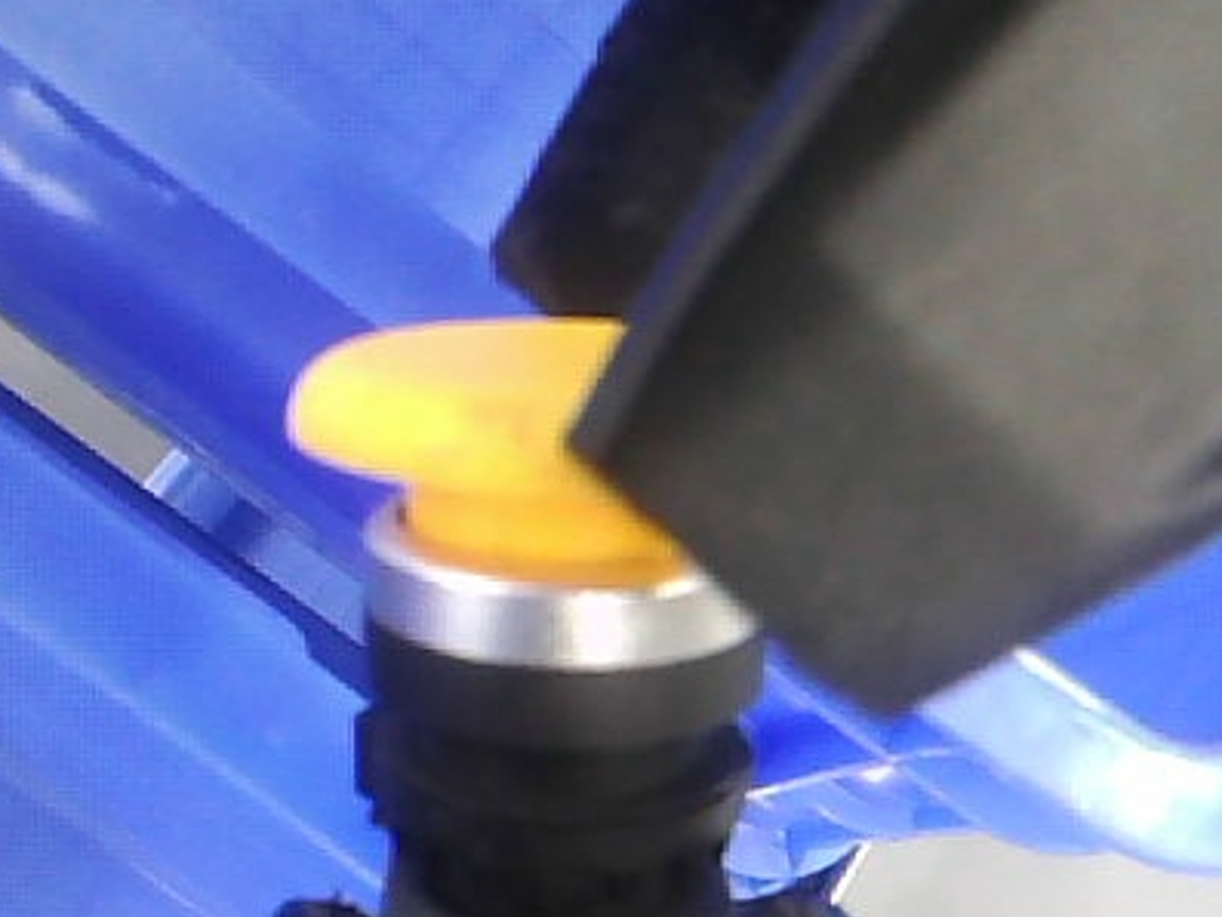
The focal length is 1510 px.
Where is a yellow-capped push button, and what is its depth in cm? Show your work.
Location: (457, 413)
Opposite edges: (489, 321), (489, 573)
Apparent size = 573 - 321 = 252 px
True size ~ 1.9 cm
Depth = focal length * true size / apparent size = 1510 * 1.9 / 252 = 11.4 cm
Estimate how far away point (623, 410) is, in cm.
9.1
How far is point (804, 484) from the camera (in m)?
0.089
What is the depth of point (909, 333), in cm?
8.3
